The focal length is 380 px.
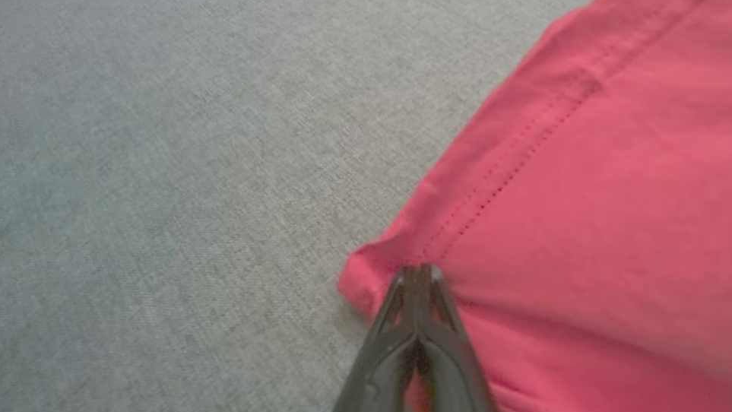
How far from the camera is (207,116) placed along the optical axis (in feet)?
0.553

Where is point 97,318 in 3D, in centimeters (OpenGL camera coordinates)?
(-8.4, -3.6, -12.3)

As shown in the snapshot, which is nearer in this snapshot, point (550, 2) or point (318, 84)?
point (318, 84)

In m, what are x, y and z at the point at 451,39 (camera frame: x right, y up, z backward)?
(0.040, 0.076, -0.177)

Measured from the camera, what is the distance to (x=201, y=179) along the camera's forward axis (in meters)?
0.147

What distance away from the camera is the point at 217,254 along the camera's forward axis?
12.6 centimetres

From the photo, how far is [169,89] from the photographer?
0.610 feet

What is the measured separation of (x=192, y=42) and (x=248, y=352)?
170 mm

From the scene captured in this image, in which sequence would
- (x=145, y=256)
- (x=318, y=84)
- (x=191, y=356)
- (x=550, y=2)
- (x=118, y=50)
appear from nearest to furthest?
(x=191, y=356), (x=145, y=256), (x=318, y=84), (x=550, y=2), (x=118, y=50)

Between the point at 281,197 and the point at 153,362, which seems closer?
the point at 153,362

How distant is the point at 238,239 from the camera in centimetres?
12.8

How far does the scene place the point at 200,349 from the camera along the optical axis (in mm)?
109

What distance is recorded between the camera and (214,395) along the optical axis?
0.100 m

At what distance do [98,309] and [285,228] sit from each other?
6.4 centimetres

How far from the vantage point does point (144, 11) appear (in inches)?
9.48

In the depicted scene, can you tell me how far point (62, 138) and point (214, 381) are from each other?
0.144m

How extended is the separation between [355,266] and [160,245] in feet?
0.238

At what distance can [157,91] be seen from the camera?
187 millimetres

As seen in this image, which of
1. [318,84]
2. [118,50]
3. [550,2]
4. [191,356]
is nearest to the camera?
[191,356]

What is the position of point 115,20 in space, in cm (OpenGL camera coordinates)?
(-14.4, 10.6, -24.1)

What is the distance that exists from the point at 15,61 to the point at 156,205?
0.583 feet

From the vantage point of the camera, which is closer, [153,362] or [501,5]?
[153,362]
